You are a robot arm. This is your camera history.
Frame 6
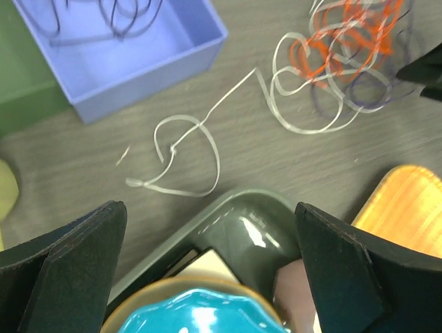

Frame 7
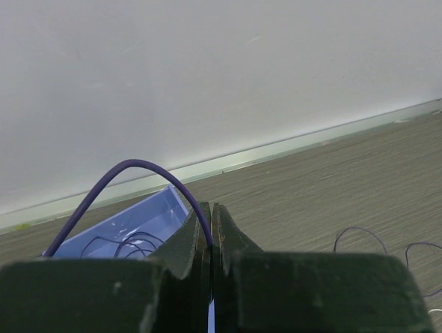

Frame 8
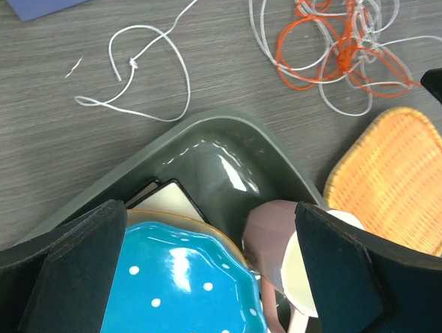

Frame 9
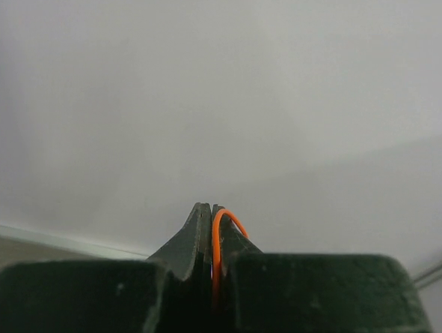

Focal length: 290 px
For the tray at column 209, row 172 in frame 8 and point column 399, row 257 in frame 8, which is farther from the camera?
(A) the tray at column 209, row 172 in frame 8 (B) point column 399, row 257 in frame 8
A
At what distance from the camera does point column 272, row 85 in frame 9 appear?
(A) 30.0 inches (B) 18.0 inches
B
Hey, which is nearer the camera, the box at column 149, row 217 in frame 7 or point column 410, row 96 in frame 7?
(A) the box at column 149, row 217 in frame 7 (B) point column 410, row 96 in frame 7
A
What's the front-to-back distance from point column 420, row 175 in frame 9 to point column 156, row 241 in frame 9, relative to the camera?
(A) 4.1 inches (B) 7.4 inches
A
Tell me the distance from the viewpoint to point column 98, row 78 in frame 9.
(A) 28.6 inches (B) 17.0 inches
B
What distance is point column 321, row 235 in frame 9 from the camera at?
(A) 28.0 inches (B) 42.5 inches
A
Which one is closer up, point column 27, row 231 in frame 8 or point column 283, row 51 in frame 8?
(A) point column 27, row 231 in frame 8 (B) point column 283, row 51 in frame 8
A
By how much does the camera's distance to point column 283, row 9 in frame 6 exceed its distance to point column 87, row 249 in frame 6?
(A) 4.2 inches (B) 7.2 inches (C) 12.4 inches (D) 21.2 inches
C
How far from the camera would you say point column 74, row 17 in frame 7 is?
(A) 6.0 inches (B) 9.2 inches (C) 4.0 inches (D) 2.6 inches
B
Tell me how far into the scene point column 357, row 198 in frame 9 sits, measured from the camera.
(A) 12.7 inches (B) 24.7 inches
B
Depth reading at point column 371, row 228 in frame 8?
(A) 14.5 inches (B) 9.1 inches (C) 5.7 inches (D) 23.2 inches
A
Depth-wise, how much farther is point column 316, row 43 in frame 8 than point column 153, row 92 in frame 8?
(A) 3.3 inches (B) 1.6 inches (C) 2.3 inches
C
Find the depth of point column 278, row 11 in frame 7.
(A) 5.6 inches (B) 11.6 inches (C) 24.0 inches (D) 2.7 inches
B
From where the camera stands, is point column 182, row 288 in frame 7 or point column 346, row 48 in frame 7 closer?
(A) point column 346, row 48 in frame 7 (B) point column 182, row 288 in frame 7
B
